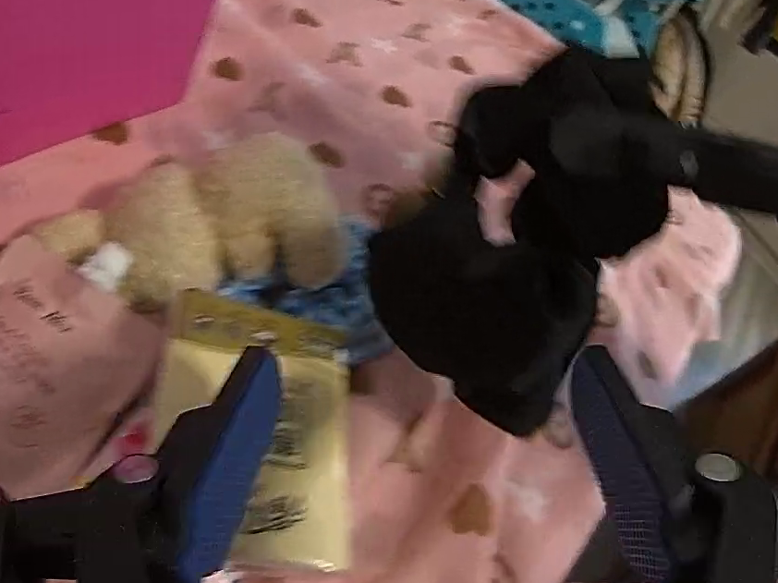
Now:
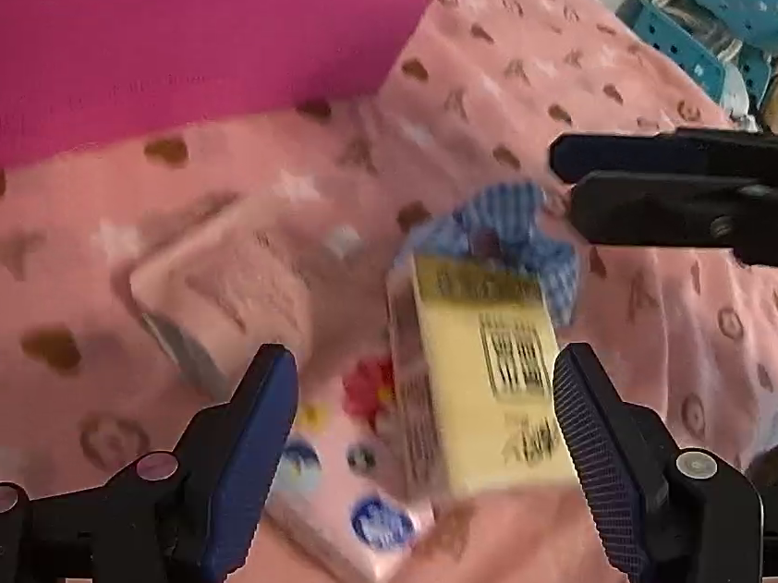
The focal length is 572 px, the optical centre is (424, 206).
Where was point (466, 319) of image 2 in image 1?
hidden
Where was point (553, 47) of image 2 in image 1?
[390, 23]
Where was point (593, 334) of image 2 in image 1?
hidden
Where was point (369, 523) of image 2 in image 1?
out of view
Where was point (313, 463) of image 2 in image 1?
hidden
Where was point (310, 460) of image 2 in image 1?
hidden
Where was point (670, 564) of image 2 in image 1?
on the gripper
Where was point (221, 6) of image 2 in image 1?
out of view
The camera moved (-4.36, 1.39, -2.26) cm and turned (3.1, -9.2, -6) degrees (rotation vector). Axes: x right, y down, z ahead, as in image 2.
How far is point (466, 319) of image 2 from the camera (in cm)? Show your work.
Match in image 1: hidden, so can't triangulate
Estimated depth ≈ 15.9 cm
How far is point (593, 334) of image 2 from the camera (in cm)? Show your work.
Match in image 1: hidden, so can't triangulate
Estimated depth ≈ 23.5 cm
